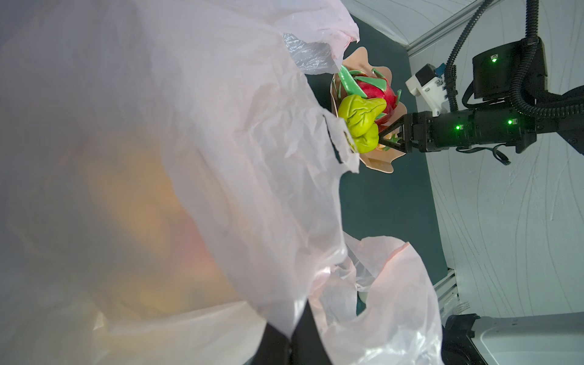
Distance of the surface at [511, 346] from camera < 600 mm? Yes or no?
yes

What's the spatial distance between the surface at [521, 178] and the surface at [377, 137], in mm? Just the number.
459

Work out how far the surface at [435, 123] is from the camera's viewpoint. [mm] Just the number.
332

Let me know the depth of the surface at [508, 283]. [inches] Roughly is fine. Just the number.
22

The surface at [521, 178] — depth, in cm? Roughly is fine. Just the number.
53

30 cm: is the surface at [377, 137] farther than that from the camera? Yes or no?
yes

